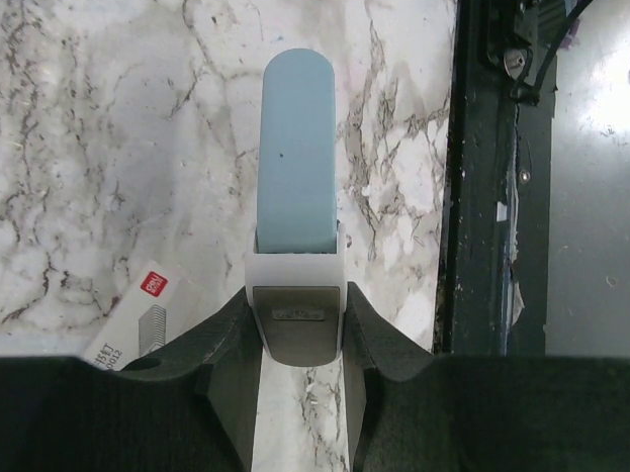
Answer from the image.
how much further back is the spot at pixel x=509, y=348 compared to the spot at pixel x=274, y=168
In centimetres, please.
21.5 cm.
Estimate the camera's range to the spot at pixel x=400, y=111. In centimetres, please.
27.7 cm.
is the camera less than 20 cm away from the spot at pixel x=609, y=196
No.
